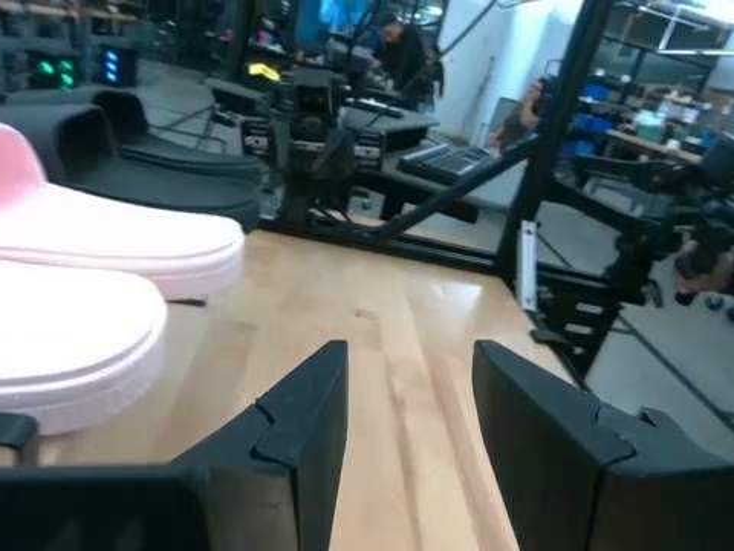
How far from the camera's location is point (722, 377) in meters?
2.911

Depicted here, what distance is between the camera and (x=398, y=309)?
0.654 m

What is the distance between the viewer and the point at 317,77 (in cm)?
60.1

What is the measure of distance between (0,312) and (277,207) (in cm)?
65.2

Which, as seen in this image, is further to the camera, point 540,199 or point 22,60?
point 22,60

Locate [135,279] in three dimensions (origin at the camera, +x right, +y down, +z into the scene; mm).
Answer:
(-96, 2, 205)

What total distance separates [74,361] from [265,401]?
0.392 feet

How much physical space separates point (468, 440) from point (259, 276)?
342mm

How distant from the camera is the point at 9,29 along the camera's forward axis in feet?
13.669

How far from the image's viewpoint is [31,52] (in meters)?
4.276

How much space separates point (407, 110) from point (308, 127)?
44.18 inches

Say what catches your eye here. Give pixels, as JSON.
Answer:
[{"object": "pink slides", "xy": [16, 262]}]

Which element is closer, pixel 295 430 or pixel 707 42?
pixel 295 430

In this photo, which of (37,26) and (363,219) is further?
(37,26)

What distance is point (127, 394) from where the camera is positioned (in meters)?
0.171

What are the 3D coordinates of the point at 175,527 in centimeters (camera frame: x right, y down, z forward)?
(-1.4, 1.9, 3.6)

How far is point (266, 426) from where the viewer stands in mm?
67

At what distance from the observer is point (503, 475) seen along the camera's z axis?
8.9cm
